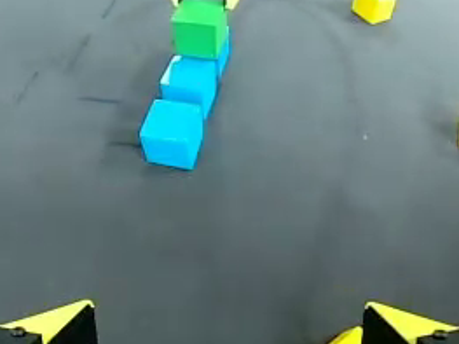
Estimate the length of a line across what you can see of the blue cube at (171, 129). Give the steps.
Physical size ≈ 4.0 cm
Opposite edges: (165, 165), (177, 102)
Size in pixels = √((177 - 165)² + (165 - 102)²) = 64 px
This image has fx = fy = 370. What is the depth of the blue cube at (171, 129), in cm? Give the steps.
Depth = focal length × physical size / size in pixels = 370 × 4.0 / 64 = 23.1 cm
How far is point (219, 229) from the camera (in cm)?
21.3
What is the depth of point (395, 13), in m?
0.337
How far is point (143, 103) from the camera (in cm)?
26.5
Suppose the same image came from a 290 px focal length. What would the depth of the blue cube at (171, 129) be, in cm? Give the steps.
Depth = focal length × physical size / size in pixels = 290 × 4.0 / 64 = 18.1 cm
